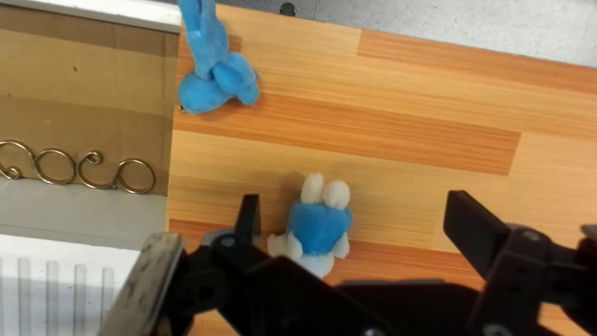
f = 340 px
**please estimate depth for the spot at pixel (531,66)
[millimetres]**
around 232 millimetres

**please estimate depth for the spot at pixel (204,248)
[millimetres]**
around 117 millimetres

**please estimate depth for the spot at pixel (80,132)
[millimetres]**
around 325 millimetres

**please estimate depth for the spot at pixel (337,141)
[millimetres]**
around 241 millimetres

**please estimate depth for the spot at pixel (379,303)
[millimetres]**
around 88 millimetres

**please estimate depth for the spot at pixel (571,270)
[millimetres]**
around 111 millimetres

